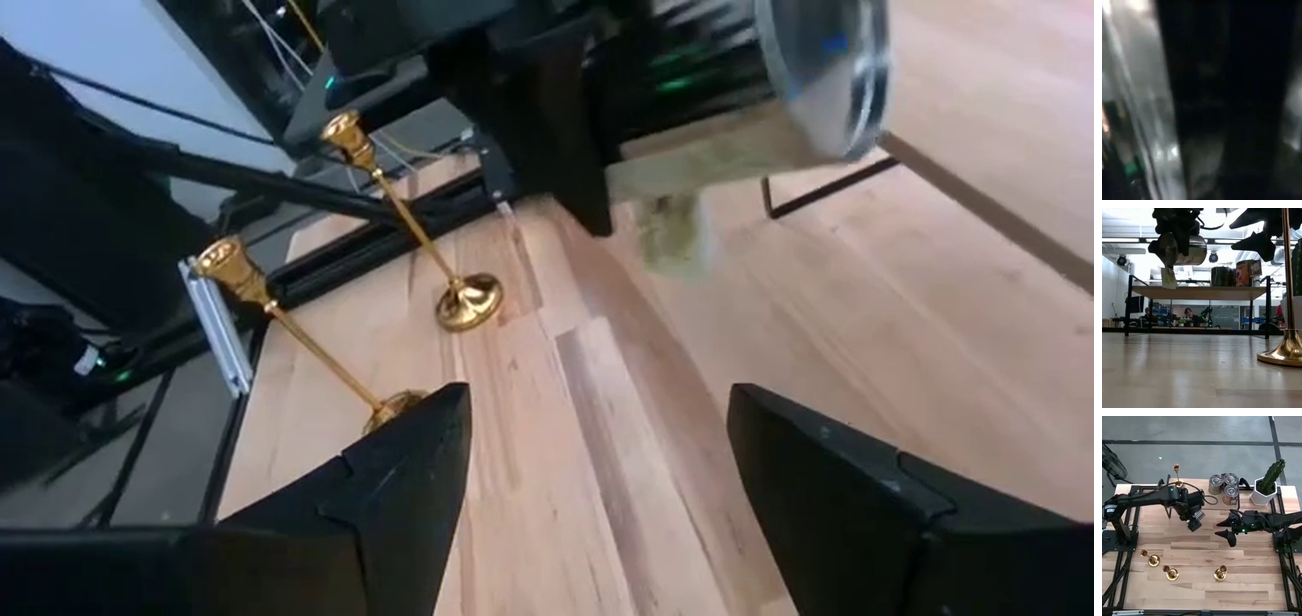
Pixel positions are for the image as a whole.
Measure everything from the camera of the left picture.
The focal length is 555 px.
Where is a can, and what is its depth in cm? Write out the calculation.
Position in the image: (825, 69)
Edge pixels: (593, 113), (889, 64)
Apparent size = √((889 − 593)² + (113 − 64)²) = 300 px
Physical size ≈ 8.3 cm
Distance from the camera = focal length × physical size ÷ apparent size = 555 × 8.3 ÷ 300 = 15.4 cm
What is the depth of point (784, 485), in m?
0.085
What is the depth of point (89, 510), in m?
1.970
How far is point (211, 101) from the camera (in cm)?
301.3
